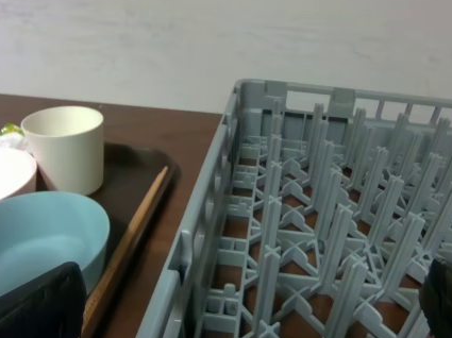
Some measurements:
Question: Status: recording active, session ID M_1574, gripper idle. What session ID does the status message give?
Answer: The session ID is M_1574.

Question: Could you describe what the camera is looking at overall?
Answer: A grey plastic dish rack with rows of upright prongs stands on a dark brown surface, and it looks empty. To its left is a dark tray holding a light-blue bowl, a cream cup, another pale container and a long wooden stick or utensil. A plain pale wall fills the background.

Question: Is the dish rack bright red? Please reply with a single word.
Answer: No

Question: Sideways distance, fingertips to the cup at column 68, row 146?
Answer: For the cup at column 68, row 146: 6.8 inches to the left.

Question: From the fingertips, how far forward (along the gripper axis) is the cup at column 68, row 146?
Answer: About 9.2 inches.

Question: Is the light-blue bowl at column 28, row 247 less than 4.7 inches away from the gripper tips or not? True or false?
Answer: false

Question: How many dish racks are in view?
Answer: There is one dish rack in view.

